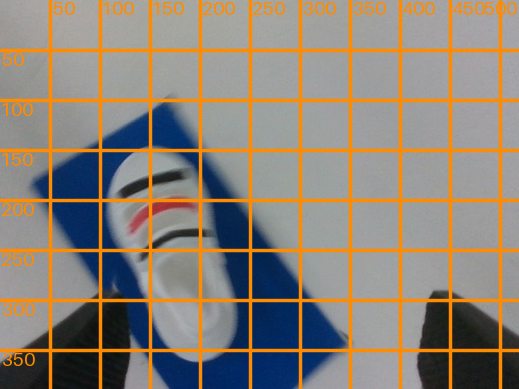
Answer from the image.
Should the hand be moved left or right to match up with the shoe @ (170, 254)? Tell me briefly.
From what I can see, left.
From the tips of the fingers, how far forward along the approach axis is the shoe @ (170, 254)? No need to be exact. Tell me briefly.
The shoe @ (170, 254): 12 cm.
